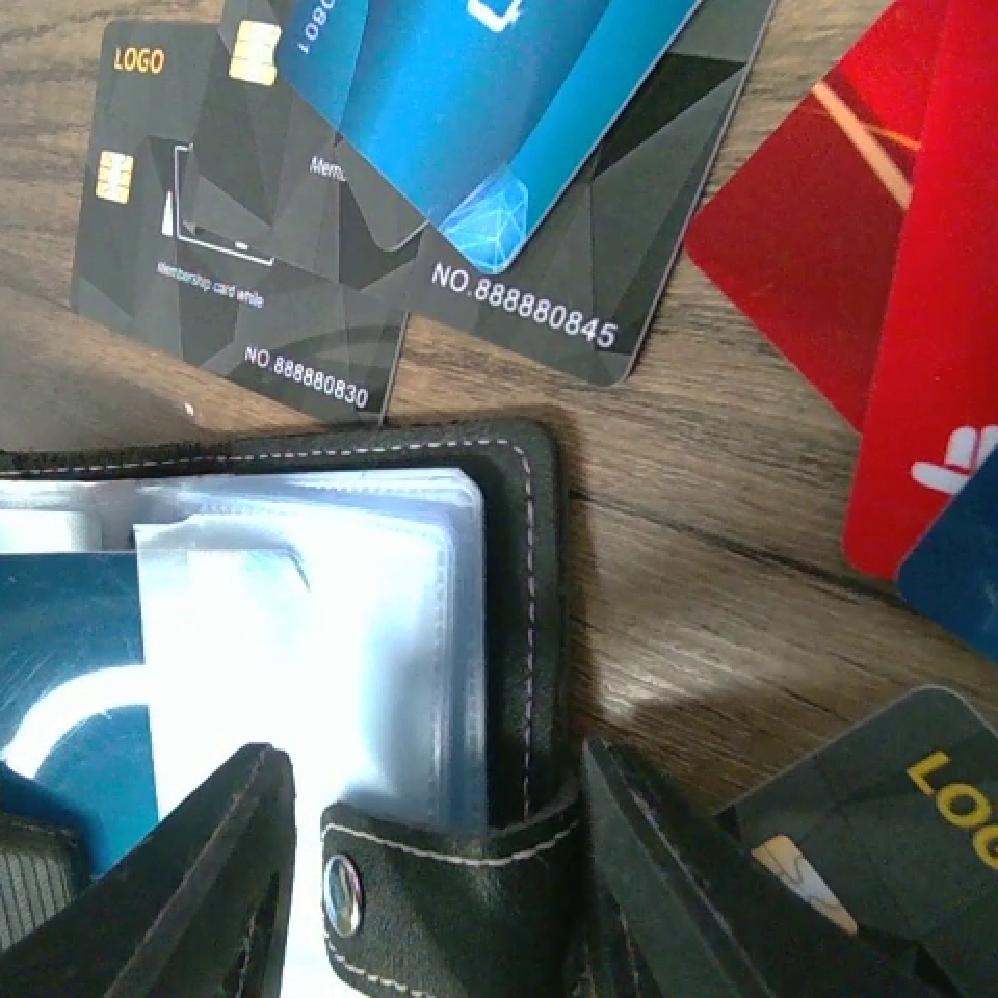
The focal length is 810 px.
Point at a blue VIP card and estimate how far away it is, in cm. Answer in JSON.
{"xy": [477, 102], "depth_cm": 9.9}
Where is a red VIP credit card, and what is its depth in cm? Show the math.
Pixel: (795, 238)
Edges: (731, 179), (902, 214)
Span in the image = √((902 − 731)² + (214 − 179)²) = 175 px
Physical span ≈ 1.6 cm
Depth = focal length × physical span / span in the image = 810 × 1.6 / 175 = 7.4 cm
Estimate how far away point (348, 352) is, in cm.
11.7
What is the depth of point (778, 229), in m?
0.081
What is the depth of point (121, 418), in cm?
15.5
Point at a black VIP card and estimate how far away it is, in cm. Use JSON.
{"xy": [296, 337], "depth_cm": 12.3}
